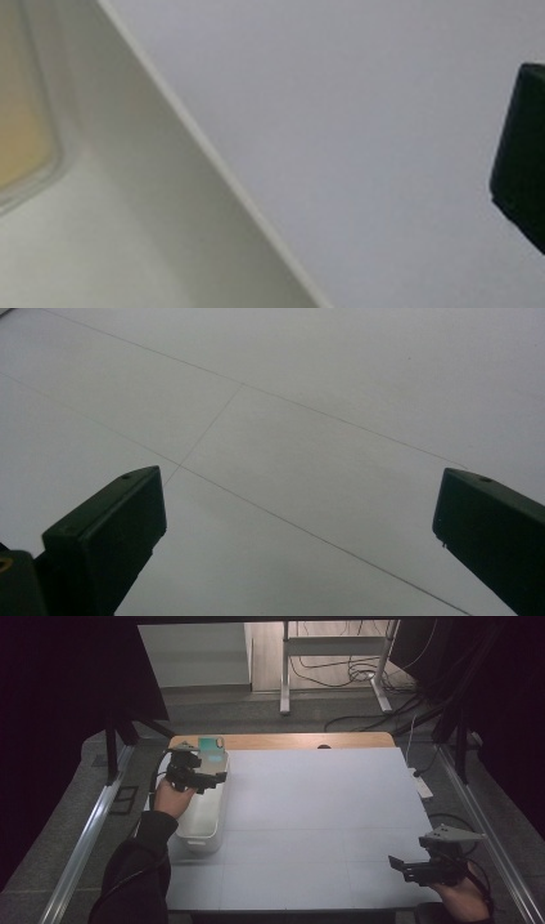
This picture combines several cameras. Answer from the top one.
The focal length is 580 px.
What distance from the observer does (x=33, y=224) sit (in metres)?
0.215

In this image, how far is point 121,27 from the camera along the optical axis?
156mm

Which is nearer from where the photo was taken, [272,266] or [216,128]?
[272,266]

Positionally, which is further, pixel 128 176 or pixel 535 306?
pixel 535 306

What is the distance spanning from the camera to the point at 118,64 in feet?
0.545

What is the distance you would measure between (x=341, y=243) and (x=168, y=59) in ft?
0.377

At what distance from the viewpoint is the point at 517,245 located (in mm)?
270

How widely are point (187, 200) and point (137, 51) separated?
1.83 inches

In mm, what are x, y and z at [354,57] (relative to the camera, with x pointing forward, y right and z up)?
(299, 40, 49)

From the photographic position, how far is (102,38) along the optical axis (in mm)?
168

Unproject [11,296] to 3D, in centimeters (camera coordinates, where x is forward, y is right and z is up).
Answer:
(20.2, -9.6, -5.2)

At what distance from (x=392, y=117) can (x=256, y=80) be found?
0.067 m

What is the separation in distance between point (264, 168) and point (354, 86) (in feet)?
0.223

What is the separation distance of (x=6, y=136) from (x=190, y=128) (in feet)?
0.334

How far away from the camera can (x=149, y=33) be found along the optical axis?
10.82 inches

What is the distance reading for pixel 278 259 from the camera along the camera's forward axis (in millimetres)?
138

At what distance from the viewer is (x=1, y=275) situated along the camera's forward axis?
20.4cm

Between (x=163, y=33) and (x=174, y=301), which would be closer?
(x=174, y=301)

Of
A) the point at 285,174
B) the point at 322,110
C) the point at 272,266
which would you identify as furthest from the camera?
the point at 322,110

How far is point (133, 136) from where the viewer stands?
0.185 meters

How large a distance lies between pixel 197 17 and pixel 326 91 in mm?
73

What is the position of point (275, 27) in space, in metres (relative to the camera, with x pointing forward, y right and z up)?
(0.295, 0.000, 0.064)

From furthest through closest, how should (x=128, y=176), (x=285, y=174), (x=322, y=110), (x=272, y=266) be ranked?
(x=322, y=110), (x=285, y=174), (x=128, y=176), (x=272, y=266)
